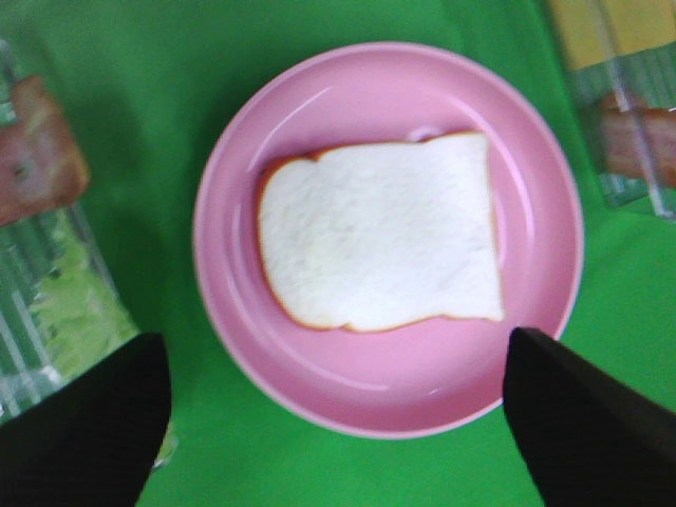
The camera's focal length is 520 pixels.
camera-to-surface at (230, 326) distance (inches)	10.0
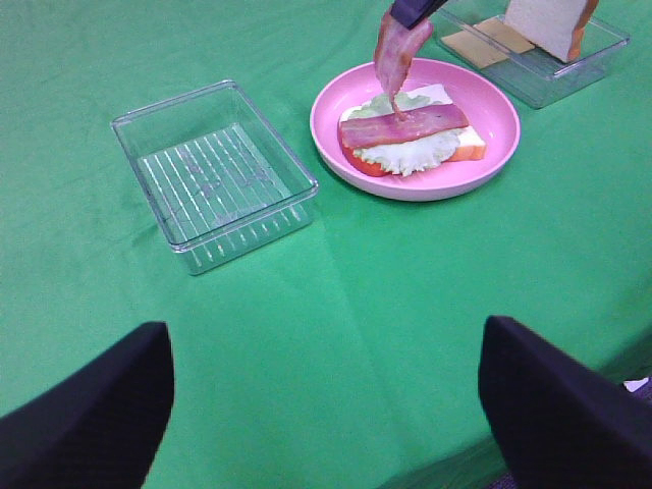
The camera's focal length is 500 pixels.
camera-to-surface at (441, 362) distance (inches)	14.8
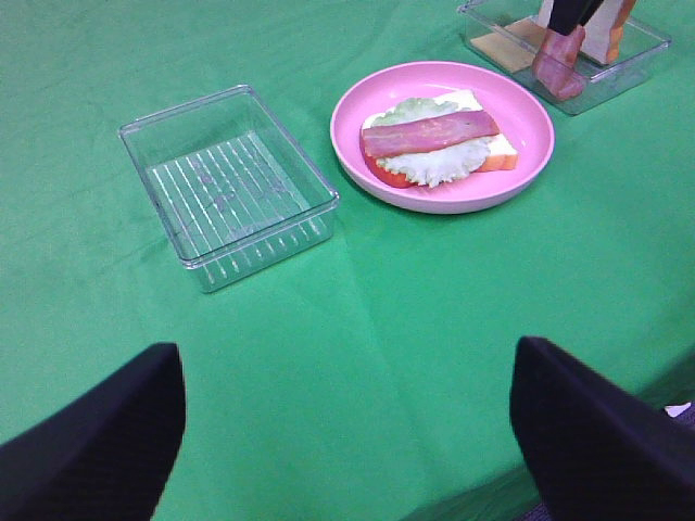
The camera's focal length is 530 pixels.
camera-to-surface at (212, 366) distance (inches)	15.4
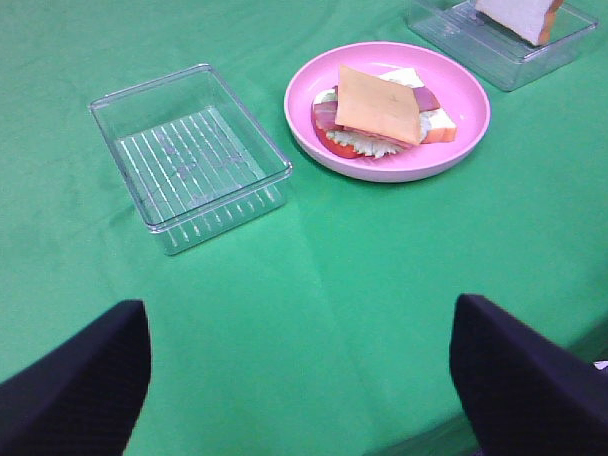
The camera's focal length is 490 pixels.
camera-to-surface at (308, 130) distance (inches)	20.2
